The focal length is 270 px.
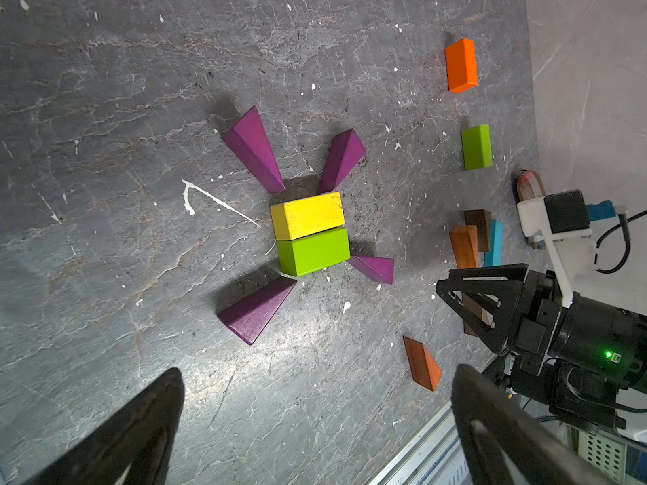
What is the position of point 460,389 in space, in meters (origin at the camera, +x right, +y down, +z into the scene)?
(0.046, 0.046, 0.094)

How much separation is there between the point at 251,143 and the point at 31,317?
16.7 centimetres

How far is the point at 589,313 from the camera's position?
0.745 ft

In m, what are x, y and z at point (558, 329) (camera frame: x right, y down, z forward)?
(0.199, 0.069, 0.237)

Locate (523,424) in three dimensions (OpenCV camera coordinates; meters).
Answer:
(0.047, 0.040, 0.066)

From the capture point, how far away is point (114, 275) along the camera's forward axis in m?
0.18

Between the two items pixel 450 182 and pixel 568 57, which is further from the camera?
pixel 568 57

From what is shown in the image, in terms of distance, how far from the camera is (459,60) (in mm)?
387

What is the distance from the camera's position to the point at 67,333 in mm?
164

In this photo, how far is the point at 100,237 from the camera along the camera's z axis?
0.563ft

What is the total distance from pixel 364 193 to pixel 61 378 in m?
0.28

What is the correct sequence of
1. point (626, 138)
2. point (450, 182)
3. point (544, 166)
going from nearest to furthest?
point (450, 182) < point (626, 138) < point (544, 166)

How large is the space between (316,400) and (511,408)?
23.4 cm

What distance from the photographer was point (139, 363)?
0.19 m

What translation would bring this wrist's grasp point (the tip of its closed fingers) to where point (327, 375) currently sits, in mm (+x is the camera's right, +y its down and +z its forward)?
(5, 79, 183)

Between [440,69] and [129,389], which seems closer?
[129,389]

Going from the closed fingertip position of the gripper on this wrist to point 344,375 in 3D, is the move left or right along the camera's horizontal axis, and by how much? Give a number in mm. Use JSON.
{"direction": "right", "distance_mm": 24}

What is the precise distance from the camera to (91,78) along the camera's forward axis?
16.7 centimetres

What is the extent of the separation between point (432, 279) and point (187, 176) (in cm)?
32.7

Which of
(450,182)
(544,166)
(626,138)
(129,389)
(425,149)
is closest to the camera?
(129,389)

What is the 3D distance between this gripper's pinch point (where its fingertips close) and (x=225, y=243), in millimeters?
151

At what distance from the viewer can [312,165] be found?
10.44 inches

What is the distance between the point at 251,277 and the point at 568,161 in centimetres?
74.8

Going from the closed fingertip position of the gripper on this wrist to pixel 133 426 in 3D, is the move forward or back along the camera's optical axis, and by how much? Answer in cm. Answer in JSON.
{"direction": "back", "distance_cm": 2.6}

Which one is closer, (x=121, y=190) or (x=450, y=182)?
(x=121, y=190)

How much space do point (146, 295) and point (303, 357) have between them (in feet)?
0.48

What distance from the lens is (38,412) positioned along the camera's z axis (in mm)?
158
